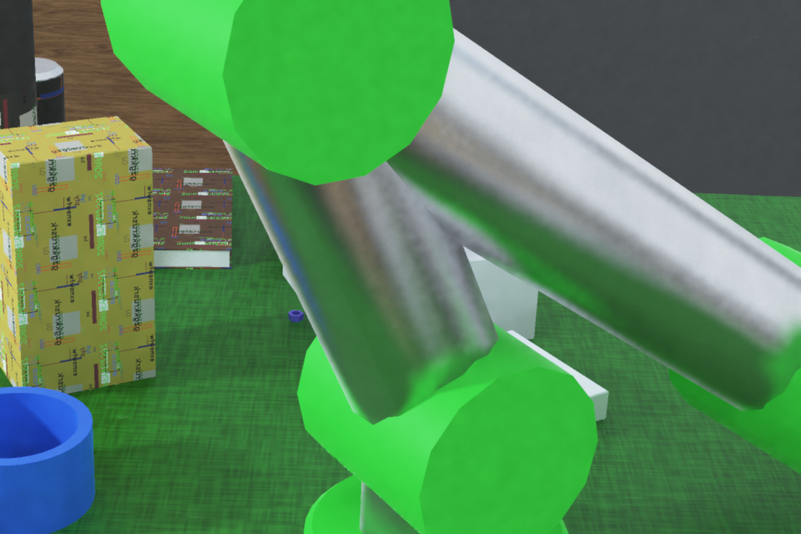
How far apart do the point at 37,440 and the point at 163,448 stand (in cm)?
7.8

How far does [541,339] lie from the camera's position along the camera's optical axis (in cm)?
116.0

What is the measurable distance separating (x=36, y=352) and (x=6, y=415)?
0.263 feet

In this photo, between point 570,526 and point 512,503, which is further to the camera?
point 570,526

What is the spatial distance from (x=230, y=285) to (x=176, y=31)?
576 mm

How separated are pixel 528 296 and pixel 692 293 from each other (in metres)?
0.354

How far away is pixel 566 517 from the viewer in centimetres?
94.4

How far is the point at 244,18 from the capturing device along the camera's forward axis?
2.036 feet

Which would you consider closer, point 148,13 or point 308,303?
point 148,13

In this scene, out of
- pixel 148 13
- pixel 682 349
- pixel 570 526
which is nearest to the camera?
pixel 148 13

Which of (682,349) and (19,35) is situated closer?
(682,349)

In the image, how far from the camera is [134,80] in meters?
2.464

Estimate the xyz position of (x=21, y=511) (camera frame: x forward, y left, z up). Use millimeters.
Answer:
(891, 209, -135)

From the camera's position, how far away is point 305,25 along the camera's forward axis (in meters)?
0.637

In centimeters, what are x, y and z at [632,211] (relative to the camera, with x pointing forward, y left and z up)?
(76.4, -11.0, 2.6)

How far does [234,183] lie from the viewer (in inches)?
55.71

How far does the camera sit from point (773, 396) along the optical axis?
853 millimetres

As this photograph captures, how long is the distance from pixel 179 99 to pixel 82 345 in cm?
39.6

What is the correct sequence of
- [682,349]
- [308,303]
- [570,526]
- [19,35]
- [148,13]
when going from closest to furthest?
[148,13], [308,303], [682,349], [570,526], [19,35]

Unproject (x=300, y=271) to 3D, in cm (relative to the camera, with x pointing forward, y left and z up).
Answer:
(73.9, 4.6, -0.2)

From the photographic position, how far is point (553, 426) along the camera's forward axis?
800mm

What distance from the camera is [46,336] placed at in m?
1.029

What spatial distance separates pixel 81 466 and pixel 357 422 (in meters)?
0.191
